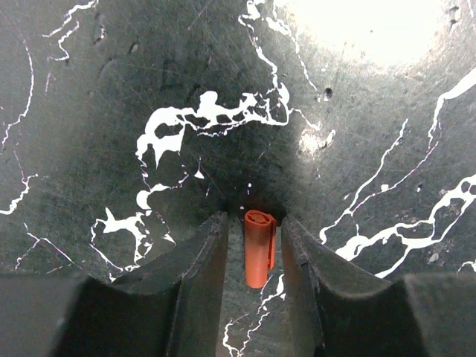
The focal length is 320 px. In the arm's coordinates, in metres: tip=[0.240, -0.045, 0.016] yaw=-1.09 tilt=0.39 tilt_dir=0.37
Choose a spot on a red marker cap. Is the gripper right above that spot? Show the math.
Red marker cap: at (260, 223)
Going straight down, the gripper lands at: (253, 219)
Offset right in the picture ≈ 0.003 m
Offset up in the picture ≈ 0.004 m
Picture right, in the arm's axes = (cos(yaw), sin(yaw)) = (cos(-1.09), sin(-1.09)) = (0.462, -0.887)
Picture up, in the arm's axes = (-sin(yaw), cos(yaw)) = (0.887, 0.462)
Move = offset right * picture right + offset up * picture up = 0.003 * (0.462, -0.887) + 0.004 * (0.887, 0.462) = (0.005, -0.001) m
Goal = tip + move = (0.240, -0.045) + (0.005, -0.001) = (0.245, -0.046) m
Length of the move = sqrt(0.005^2 + (-0.001)^2) = 0.005 m
Lined up (within 0.02 m)? 0.005 < 0.02, so yes
